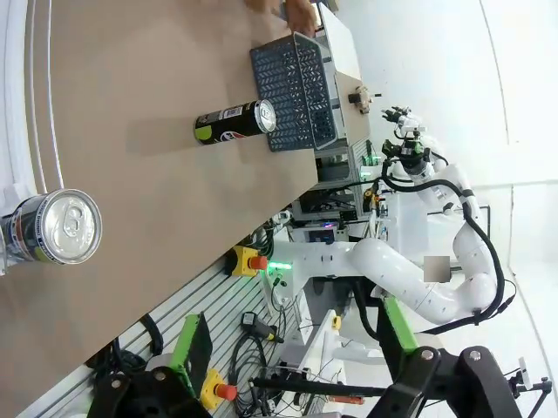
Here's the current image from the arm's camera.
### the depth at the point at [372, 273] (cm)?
Close to 84.1 cm.

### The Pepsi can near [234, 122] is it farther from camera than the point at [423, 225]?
No.

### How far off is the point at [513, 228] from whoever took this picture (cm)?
359.1 cm, roughly.

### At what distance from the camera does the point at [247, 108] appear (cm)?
About 48.7 cm.

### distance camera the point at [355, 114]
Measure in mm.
Close to 2564 mm.

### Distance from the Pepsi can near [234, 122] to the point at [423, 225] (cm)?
Estimated: 280.5 cm.

